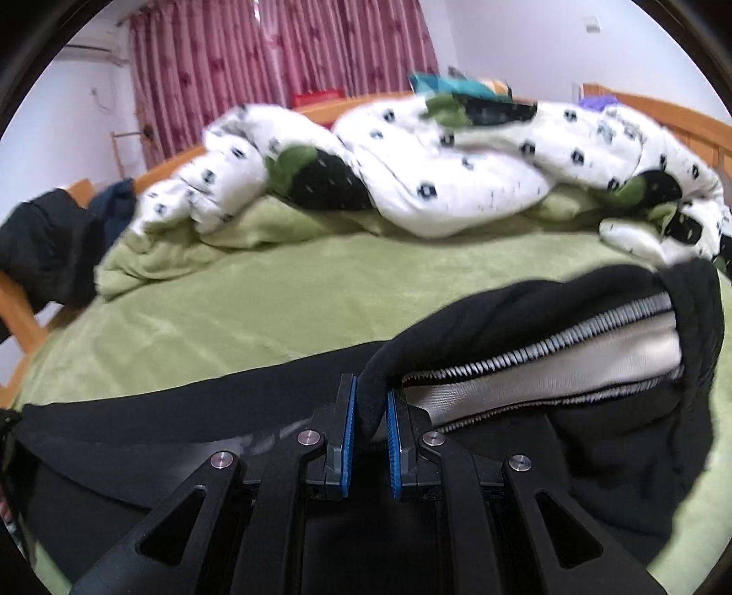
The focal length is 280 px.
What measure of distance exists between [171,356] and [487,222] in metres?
0.457

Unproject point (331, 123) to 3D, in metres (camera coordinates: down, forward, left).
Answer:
(-0.494, 0.617, 0.103)

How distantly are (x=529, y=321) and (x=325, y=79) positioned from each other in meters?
2.180

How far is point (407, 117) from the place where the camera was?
0.420 m

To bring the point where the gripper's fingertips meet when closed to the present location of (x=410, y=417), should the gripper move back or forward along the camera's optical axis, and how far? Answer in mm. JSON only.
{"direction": "back", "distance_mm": 42}

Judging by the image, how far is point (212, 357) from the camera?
0.867 ft

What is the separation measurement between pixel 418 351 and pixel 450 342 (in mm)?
12

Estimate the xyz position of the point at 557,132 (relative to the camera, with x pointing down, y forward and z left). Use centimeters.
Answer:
(-28.5, 30.6, -29.6)

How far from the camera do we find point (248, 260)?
44.7 cm

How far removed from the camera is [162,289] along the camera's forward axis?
443mm

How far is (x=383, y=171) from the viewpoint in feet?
1.271

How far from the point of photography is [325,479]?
6.2 centimetres

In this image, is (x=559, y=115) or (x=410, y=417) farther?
(x=559, y=115)

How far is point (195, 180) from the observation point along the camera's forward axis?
1.289 ft

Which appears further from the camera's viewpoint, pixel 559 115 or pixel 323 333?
pixel 559 115

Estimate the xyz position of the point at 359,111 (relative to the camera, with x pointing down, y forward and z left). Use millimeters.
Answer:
(-402, 463, 22)

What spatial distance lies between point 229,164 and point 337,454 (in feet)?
1.627

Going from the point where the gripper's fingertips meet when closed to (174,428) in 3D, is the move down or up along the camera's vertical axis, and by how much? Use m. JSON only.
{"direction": "down", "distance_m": 0.065}

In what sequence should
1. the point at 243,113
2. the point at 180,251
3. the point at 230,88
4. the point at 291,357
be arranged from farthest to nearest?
the point at 230,88 → the point at 180,251 → the point at 243,113 → the point at 291,357

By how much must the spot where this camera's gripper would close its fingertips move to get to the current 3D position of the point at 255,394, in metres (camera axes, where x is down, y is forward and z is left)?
(0.029, 0.077, 0.094)

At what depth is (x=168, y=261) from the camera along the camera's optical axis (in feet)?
1.492

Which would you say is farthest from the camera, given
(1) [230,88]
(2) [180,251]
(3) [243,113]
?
(1) [230,88]

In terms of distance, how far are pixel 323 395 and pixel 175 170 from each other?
33.11 inches

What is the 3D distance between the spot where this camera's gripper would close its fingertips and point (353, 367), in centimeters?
8.4

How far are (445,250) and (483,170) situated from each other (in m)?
0.138

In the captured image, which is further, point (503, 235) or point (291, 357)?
point (503, 235)

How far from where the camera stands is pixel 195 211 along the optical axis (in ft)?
1.374
